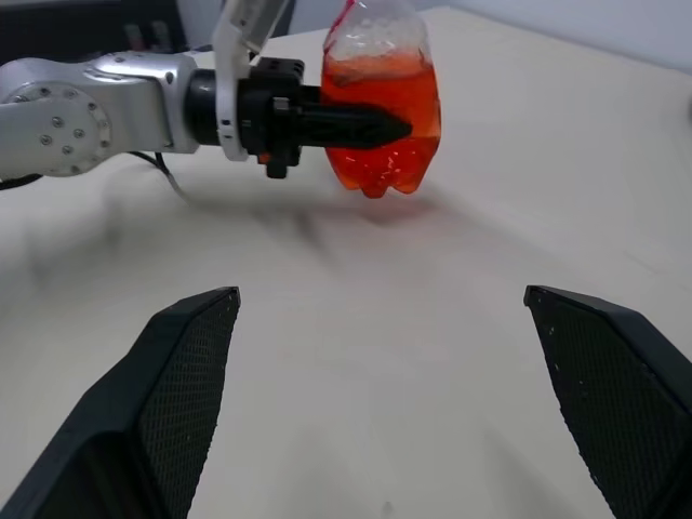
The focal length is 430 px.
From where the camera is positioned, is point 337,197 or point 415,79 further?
point 337,197

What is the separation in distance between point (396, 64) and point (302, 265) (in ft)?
0.453

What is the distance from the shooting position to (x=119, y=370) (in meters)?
0.064

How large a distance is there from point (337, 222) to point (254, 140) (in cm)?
8.8

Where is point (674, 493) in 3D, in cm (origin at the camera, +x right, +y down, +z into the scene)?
(4.9, 3.5, 6.2)

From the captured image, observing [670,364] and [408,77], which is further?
[408,77]

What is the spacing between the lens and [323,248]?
0.979ft

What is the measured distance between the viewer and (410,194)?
34.1 cm

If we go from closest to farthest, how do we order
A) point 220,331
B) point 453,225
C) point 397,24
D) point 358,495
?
1. point 220,331
2. point 358,495
3. point 397,24
4. point 453,225

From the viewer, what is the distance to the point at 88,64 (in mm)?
257

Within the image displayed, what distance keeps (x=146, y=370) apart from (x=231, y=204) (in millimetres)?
286

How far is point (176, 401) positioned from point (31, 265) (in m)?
0.297

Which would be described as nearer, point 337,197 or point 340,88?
point 340,88

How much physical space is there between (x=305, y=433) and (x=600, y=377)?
15.1 centimetres

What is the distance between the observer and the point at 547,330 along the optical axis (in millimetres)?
94

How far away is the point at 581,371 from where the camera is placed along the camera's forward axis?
80mm

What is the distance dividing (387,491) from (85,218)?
297mm

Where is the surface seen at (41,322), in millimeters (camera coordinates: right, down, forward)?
(-185, 39, 259)

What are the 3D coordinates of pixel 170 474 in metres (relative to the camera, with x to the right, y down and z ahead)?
(-0.026, 0.033, 0.064)

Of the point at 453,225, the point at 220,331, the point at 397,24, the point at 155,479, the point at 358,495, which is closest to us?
the point at 155,479

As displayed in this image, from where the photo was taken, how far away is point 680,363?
65mm

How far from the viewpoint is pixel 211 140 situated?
0.910 ft

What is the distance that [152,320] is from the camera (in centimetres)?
7.6
